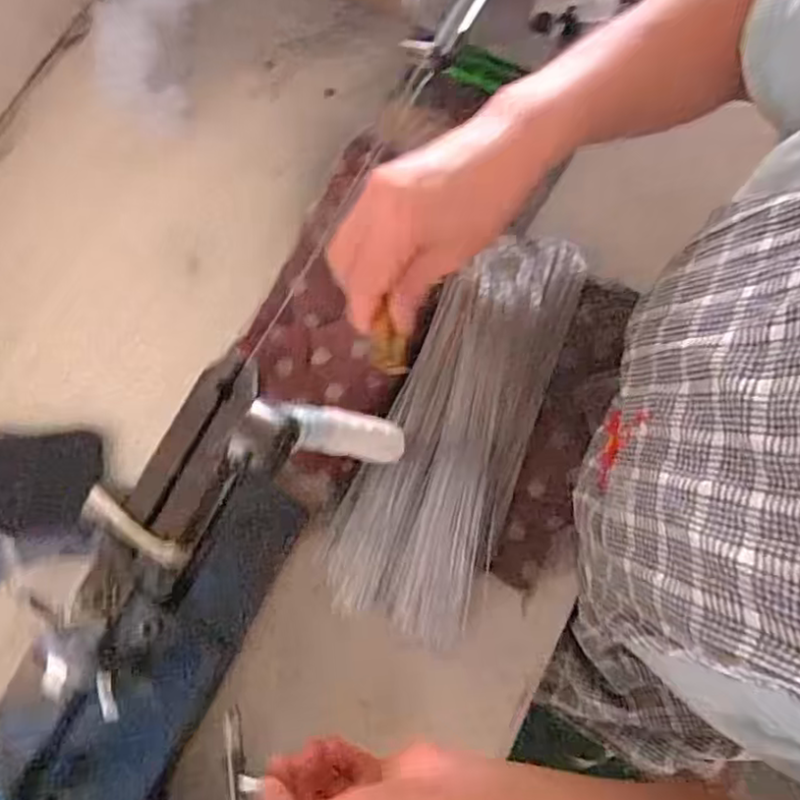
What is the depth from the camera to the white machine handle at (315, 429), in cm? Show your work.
Edge pixels: (232, 433), (404, 453)
Physical size across the line of sight ≈ 10.2 cm
Size in the image = √((404 - 232)² + (453 - 433)²) = 173 px
Focal length ≈ 640 px
Depth = focal length × physical size / size in the image = 640 × 10.2 / 173 = 37.7 cm
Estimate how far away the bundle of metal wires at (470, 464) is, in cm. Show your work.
Edge pixels: (555, 240), (391, 622)
Physical size across the line of sight ≈ 30.0 cm
Size in the image = √((555 - 391)² + (622 - 240)²) = 416 px
Depth = focal length × physical size / size in the image = 640 × 30.0 / 416 = 46.2 cm
